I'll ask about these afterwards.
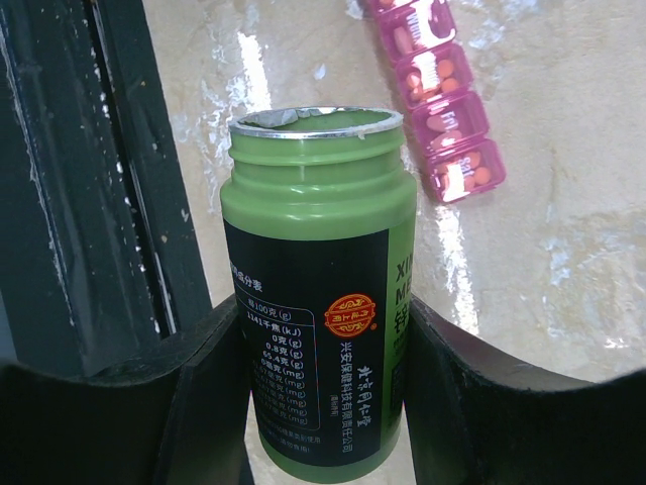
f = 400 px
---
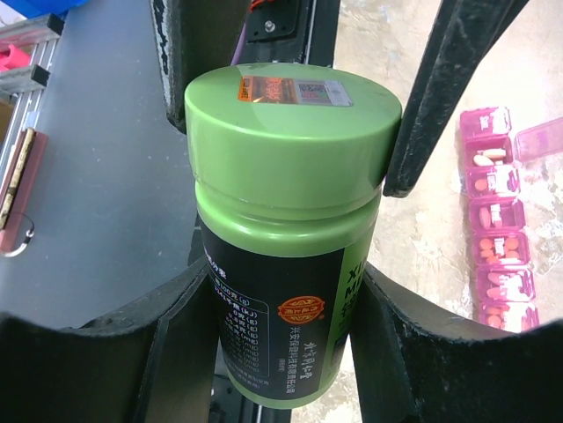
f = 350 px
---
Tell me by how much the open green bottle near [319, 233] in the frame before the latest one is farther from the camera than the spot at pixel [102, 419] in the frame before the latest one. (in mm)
Roughly 32 millimeters farther from the camera.

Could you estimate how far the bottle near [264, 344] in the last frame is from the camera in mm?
103 millimeters.

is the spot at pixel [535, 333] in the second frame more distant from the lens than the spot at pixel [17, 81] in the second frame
no

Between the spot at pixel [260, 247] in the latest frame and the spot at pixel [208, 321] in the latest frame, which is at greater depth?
The spot at pixel [208, 321] in the latest frame, I'd say.

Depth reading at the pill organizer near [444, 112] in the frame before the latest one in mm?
I'd say 225 millimeters.

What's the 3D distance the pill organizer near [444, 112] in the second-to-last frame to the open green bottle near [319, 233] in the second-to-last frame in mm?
About 175 millimeters.

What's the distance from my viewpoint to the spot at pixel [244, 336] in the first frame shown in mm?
Approximately 112 millimeters.

